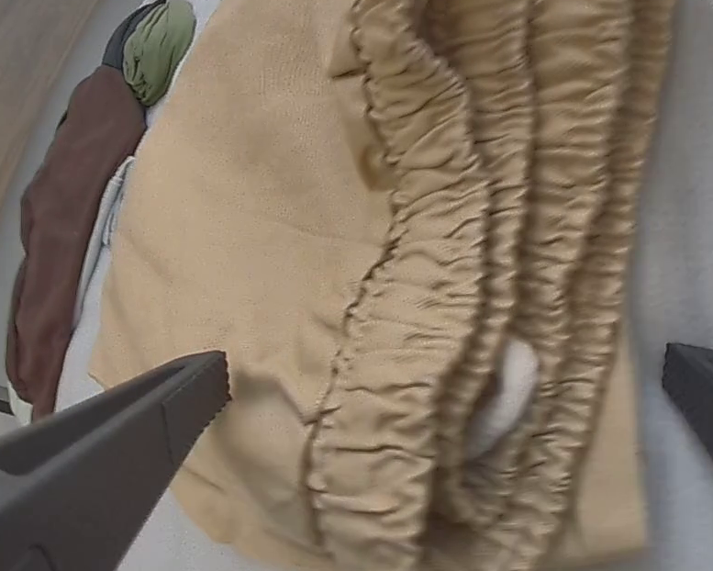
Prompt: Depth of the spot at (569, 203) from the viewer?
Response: ~0.082 m

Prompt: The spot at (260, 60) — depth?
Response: ~0.165 m

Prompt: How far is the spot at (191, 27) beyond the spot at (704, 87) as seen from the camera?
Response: ~0.360 m

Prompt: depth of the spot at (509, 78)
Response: ~0.081 m

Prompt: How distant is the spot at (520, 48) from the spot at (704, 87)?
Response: ~0.040 m

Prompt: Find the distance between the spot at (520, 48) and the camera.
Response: ~0.079 m

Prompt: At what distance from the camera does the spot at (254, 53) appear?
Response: ~0.168 m

